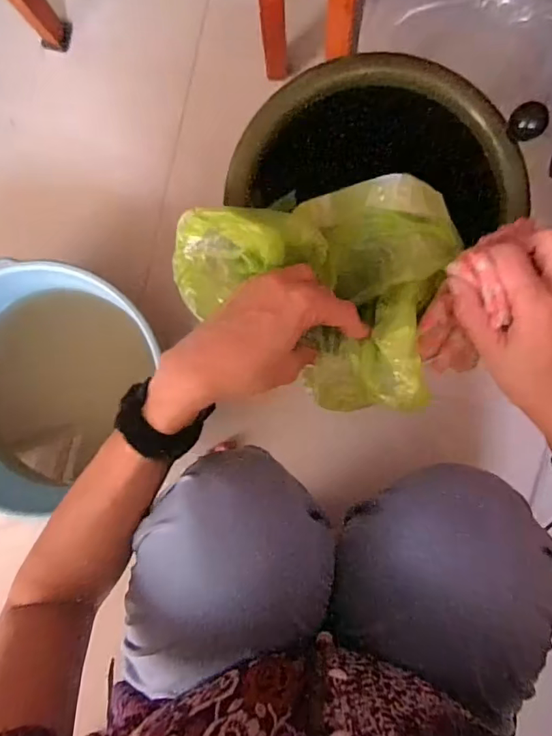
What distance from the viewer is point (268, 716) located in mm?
276

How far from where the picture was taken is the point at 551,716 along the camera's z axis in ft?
2.415

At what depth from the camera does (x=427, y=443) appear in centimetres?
80.9

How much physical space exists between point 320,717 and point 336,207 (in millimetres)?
345

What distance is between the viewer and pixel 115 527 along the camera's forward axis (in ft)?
1.099

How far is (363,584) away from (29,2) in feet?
2.476

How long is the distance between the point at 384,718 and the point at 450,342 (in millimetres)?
241

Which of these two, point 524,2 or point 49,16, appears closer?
point 524,2

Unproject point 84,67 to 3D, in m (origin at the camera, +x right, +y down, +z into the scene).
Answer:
(-0.273, -0.428, 0.705)

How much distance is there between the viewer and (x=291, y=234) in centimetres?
35.9

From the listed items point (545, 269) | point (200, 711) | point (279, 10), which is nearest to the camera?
point (200, 711)

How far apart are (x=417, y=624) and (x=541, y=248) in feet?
0.881

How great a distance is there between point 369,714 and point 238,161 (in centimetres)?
37.6

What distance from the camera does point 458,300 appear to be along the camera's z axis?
347mm

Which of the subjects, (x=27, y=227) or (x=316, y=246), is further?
(x=27, y=227)

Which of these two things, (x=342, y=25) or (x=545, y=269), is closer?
(x=545, y=269)

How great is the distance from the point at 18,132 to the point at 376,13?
0.517m

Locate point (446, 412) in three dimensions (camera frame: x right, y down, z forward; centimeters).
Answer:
(27.1, 7.0, 78.6)

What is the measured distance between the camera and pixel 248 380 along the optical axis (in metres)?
0.308

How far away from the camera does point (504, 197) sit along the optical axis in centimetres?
37.5

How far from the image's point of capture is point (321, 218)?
0.404m

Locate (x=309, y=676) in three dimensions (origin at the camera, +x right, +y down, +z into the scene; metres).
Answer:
(0.021, 0.194, 0.310)

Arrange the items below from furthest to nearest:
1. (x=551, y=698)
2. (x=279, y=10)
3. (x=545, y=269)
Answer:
(x=551, y=698), (x=279, y=10), (x=545, y=269)
